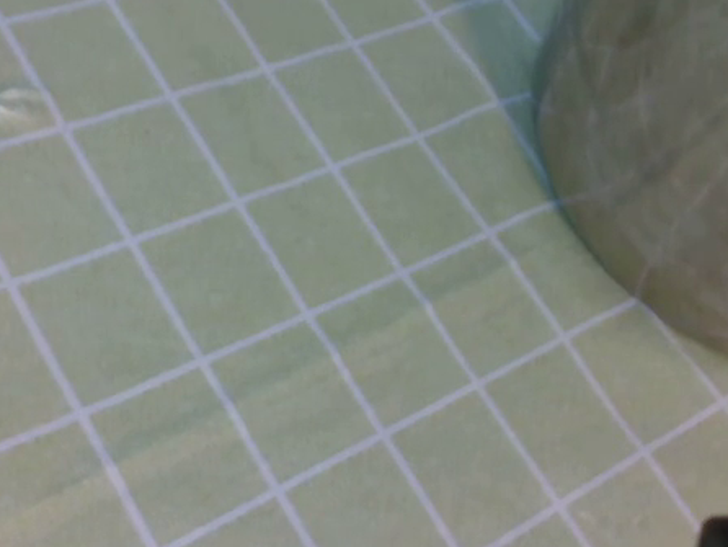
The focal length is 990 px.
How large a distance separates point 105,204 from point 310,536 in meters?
0.127

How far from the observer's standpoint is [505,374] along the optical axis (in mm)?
339

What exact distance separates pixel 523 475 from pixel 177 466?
0.113 m

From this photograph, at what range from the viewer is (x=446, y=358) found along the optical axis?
33.6cm

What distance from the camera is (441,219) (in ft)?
1.189

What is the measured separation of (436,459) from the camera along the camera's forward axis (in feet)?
1.042

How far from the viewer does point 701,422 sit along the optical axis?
1.157ft

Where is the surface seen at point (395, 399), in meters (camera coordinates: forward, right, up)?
(0.323, 0.010, -0.041)

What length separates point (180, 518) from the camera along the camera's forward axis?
28.7 centimetres

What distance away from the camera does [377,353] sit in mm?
330

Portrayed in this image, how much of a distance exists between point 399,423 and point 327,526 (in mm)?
42

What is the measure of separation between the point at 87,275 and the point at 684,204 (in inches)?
7.59

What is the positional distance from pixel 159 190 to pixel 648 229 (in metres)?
0.167

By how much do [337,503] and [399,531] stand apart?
2.1cm

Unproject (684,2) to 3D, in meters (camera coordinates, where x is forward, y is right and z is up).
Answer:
(0.292, 0.093, 0.078)

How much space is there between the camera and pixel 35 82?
342 mm

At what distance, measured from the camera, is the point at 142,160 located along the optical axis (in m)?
0.339

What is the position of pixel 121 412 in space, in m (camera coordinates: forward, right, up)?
(0.297, -0.073, -0.042)
